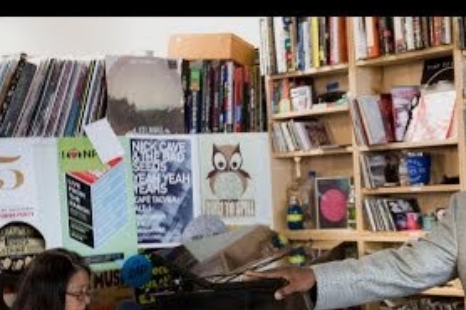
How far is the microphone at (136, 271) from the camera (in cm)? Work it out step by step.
Edge pixels: (137, 254), (136, 289)
True size across the view ≈ 15.6 cm
Size in the image = √((137 − 136)² + (289 − 254)²) = 35 px
Focal length ≈ 980 px
Distance = focal length × true size / size in the image = 980 × 15.6 / 35 = 436.8 cm
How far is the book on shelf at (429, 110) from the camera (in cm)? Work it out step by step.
Edge pixels: (433, 85), (432, 143)
True size across the view ≈ 25.3 cm
Size in the image = √((433 − 432)² + (143 − 85)²) = 58 px
Distance = focal length × true size / size in the image = 980 × 25.3 / 58 = 427.5 cm
